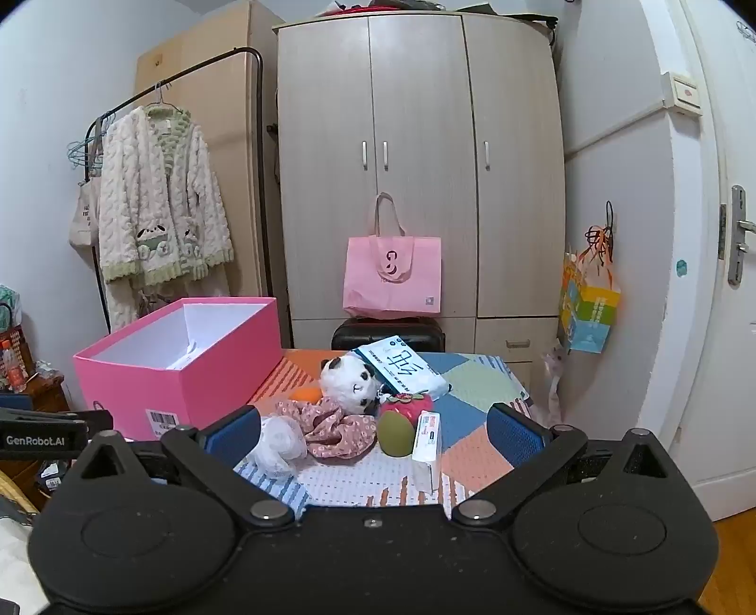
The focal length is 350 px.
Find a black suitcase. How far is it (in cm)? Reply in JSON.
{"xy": [424, 336], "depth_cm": 109.1}
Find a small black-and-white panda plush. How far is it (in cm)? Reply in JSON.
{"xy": [347, 379], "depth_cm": 41.2}
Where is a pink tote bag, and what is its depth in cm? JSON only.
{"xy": [392, 278], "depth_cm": 112.9}
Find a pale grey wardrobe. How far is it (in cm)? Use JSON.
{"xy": [434, 109], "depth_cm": 104.5}
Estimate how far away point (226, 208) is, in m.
1.32
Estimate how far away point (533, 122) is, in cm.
101.8
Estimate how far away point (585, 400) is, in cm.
99.5
